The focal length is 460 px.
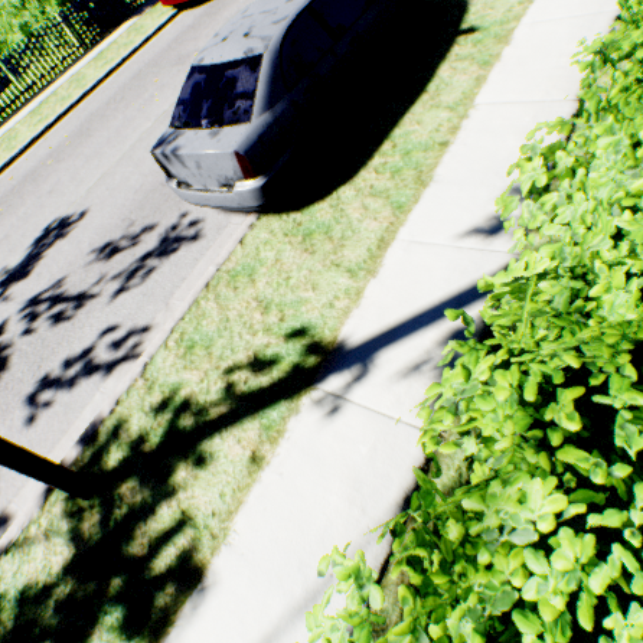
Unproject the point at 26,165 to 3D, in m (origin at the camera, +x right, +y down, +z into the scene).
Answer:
(-6.96, -3.69, 10.52)

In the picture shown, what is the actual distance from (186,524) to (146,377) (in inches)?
67.1

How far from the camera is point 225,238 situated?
5.93m

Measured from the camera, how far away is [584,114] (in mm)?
2014

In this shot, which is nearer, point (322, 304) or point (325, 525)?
point (325, 525)

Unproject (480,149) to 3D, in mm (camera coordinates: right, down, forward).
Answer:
(1714, -1868, 5034)

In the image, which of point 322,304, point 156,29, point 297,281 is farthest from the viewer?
point 156,29

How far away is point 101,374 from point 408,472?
3708mm

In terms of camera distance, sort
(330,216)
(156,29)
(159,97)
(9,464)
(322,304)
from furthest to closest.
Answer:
(156,29)
(159,97)
(330,216)
(322,304)
(9,464)

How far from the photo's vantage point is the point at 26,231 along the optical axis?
27.1 feet

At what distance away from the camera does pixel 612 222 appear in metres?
1.59

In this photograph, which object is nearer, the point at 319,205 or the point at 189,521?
the point at 189,521

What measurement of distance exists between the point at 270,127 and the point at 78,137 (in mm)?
7641

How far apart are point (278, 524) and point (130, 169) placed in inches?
283

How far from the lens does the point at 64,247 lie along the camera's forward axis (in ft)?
24.1

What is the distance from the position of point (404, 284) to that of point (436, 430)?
3023mm

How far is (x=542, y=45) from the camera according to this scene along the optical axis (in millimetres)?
5771

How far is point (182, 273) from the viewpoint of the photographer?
5.81 m

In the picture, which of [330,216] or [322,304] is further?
[330,216]

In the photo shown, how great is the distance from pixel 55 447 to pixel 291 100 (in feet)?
15.0

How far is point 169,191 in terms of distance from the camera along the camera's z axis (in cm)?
721

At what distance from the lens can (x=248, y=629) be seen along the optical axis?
305cm

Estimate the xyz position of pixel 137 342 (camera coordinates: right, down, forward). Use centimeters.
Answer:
(-216, 24, 532)
